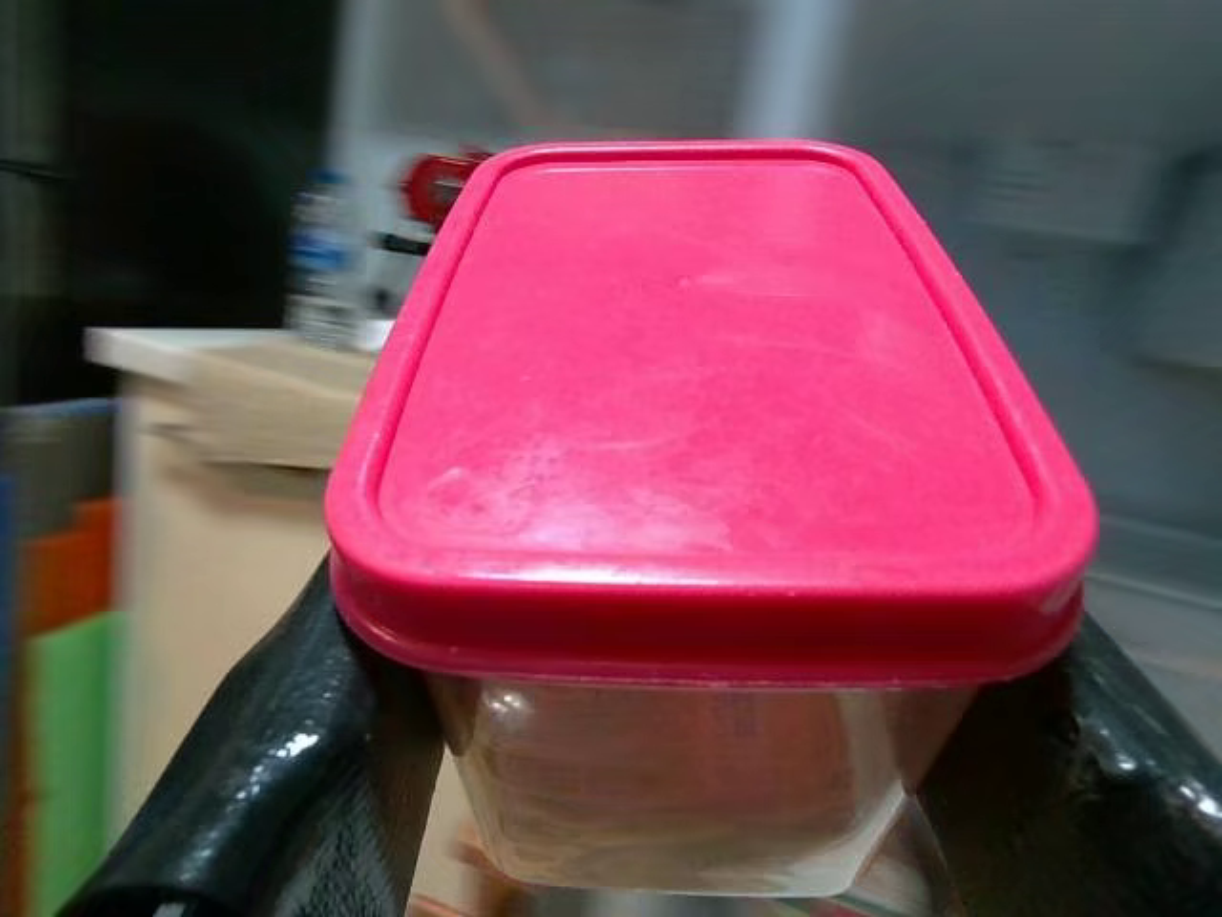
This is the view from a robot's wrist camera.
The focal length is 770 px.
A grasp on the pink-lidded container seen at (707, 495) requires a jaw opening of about 60 millimetres.
